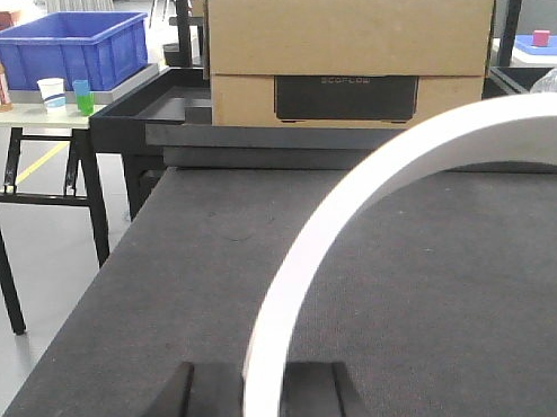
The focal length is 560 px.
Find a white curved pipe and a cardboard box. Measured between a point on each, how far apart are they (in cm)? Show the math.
White curved pipe: at (378, 169), depth ≈ 11.1 cm
Cardboard box: at (350, 50), depth ≈ 93.1 cm
Gap across the image ≈ 32.6 cm
Depth gap = 93.1 - 11.1 = 82.0 cm
Straight-line distance = √(gap across the image² + depth gap²) = √(32.6² + 82.0²) = 88.2 cm
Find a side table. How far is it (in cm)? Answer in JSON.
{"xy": [6, 112], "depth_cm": 154.6}
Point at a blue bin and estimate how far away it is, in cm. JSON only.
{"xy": [73, 45], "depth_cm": 150.5}
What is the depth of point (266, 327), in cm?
10.0
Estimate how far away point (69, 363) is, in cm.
57.2
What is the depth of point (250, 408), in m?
0.090
